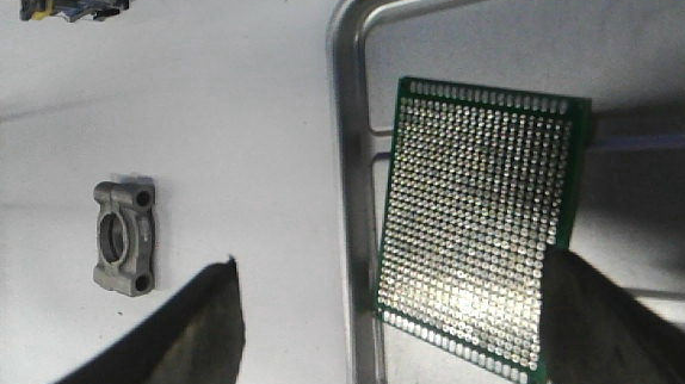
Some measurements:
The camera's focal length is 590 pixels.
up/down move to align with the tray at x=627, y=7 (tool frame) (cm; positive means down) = -5.0
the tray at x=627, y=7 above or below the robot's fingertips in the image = above
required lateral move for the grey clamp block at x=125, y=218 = left
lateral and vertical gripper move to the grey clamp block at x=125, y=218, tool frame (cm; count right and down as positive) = -12.4, 6.3
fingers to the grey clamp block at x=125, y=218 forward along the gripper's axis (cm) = 15.1
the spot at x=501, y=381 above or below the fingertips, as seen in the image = below
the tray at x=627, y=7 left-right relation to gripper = right
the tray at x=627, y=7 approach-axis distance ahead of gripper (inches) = 1.9
